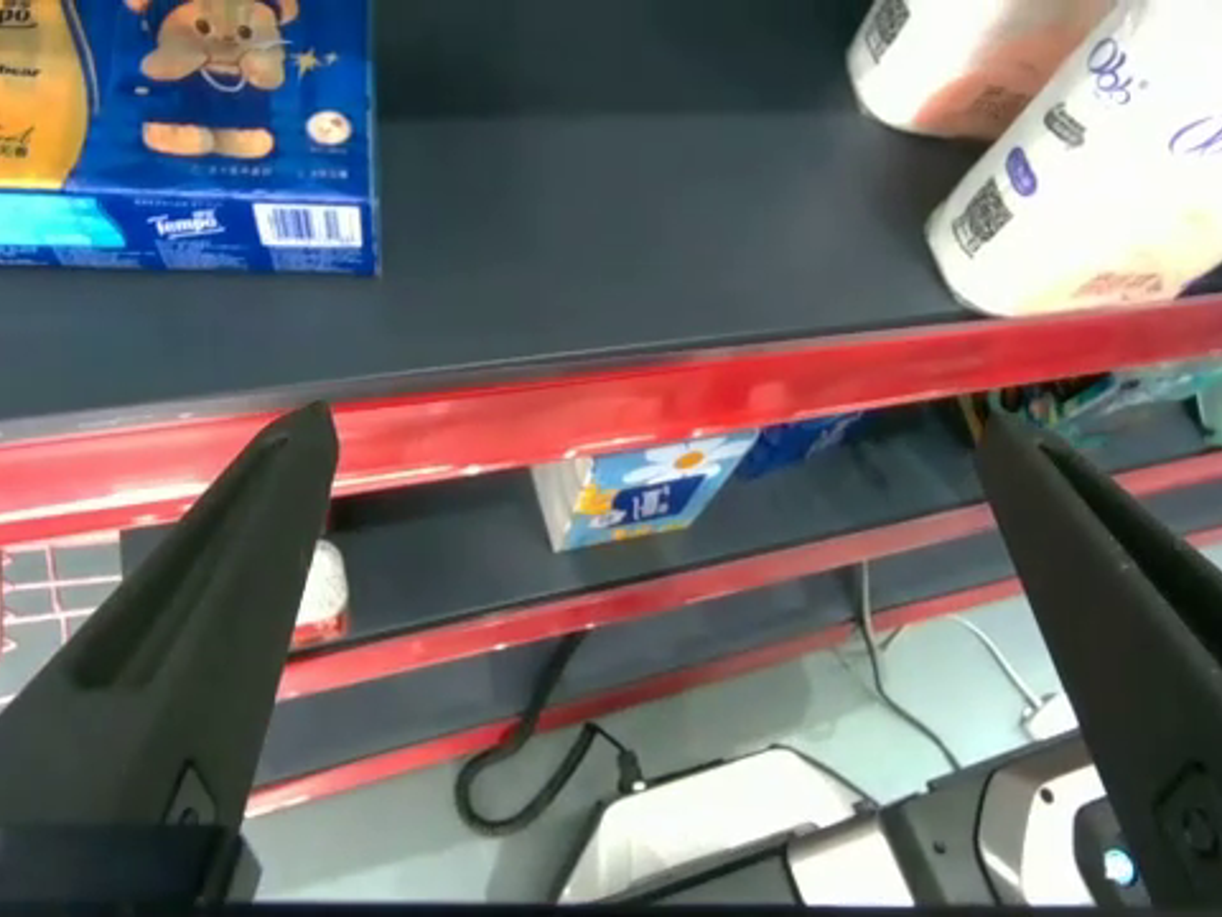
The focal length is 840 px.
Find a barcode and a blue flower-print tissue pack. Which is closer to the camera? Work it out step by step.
Barcode: pixel (291, 225), depth: about 32.6 cm
Blue flower-print tissue pack: pixel (627, 495), depth: about 67.9 cm
Comparison: 32.6 < 67.9
Closer: barcode
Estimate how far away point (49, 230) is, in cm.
31.4
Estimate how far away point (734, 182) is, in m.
0.435
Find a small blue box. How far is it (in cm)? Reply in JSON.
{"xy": [138, 131], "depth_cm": 31.0}
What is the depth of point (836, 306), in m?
0.415
